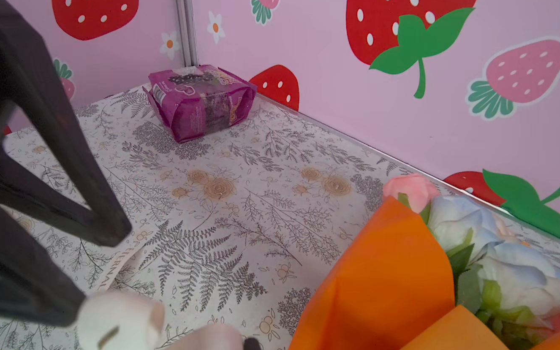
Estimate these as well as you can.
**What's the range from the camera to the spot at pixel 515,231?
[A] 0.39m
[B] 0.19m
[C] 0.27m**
A

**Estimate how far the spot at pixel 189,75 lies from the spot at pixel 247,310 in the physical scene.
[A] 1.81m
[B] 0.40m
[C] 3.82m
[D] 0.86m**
B

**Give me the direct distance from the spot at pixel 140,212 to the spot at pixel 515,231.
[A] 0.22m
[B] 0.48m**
B

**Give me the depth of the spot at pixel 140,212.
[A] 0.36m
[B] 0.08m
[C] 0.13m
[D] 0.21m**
A

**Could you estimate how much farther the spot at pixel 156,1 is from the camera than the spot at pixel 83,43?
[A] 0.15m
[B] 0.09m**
B

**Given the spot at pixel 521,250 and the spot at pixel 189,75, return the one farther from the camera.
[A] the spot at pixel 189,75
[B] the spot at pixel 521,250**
A

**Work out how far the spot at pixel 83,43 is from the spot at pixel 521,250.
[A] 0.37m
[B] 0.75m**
B

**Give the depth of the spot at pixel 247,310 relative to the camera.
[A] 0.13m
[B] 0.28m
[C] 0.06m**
B

